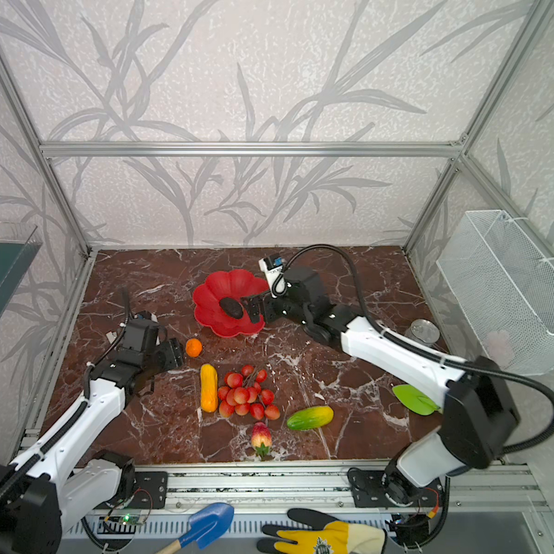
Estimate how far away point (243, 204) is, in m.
1.145
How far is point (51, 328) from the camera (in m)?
1.066
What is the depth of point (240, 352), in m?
0.977
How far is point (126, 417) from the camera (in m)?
0.862
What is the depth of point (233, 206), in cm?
114.9
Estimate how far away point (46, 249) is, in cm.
104.4
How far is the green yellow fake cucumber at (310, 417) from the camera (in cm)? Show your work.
Opposite edges: (287, 422), (333, 412)
Actual span: about 11.9 cm
Span in pixels = sqrt((333 - 287)^2 + (422 - 412)^2) = 47 px
Focal length: about 340 px
Distance = focal length * actual span / span in pixels = 340 * 11.9 / 47 = 86.1 cm
